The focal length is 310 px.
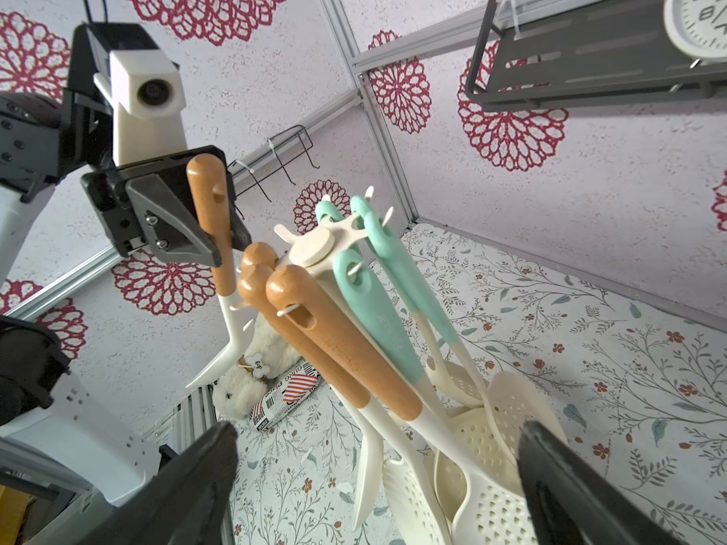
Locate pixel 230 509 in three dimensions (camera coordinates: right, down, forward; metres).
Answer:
(-0.232, 0.386, 0.551)

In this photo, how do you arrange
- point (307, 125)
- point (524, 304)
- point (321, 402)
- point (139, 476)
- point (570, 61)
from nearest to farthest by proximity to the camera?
point (570, 61) < point (139, 476) < point (524, 304) < point (321, 402) < point (307, 125)

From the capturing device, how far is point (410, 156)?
81.7 cm

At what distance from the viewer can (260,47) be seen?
0.652 metres

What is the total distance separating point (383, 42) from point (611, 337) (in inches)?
26.58

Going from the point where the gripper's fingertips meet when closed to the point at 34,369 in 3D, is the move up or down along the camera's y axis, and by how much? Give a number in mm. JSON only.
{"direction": "down", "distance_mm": 50}

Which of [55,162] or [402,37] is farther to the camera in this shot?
[402,37]

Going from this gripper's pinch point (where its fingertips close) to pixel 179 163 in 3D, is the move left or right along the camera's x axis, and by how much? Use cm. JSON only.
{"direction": "left", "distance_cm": 14.8}

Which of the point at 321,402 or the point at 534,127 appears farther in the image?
the point at 321,402

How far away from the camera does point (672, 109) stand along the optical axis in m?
0.341

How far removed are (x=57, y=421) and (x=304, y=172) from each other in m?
0.610

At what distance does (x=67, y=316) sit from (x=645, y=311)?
105.5 cm

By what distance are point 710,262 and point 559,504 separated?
21.53 inches

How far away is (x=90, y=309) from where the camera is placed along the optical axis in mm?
661

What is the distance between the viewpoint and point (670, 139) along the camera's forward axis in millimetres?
359

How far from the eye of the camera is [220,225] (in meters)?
0.216

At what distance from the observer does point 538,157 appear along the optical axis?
0.518 metres

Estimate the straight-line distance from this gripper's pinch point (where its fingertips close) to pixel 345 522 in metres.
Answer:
0.459

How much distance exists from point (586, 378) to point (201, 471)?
1.700 feet

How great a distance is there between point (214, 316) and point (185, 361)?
0.420 ft

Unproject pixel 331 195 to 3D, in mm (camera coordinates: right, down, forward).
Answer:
(-87, -199, 842)

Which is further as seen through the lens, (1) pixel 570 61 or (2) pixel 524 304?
(2) pixel 524 304

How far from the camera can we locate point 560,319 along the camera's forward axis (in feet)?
1.681

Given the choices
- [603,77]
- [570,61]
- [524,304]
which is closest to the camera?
[603,77]

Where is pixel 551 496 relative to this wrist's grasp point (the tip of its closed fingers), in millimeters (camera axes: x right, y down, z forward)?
(45, 7, -16)

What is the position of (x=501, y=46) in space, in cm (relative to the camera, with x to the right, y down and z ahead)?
(19.2, -29.1, 40.7)

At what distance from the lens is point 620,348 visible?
1.435ft
